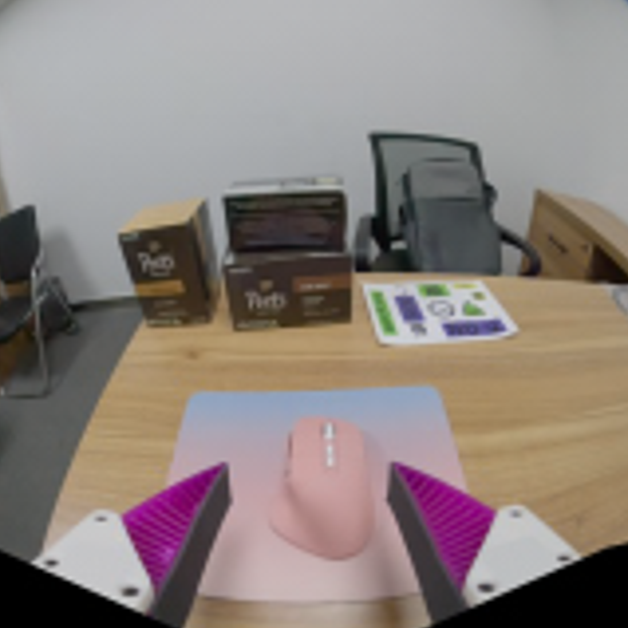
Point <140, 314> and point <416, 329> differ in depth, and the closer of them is point <416, 329>.
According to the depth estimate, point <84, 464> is 268 mm from the camera.
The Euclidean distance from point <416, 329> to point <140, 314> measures 1807 mm.
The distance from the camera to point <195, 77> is 1195 mm.
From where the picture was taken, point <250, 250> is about 390 mm away.
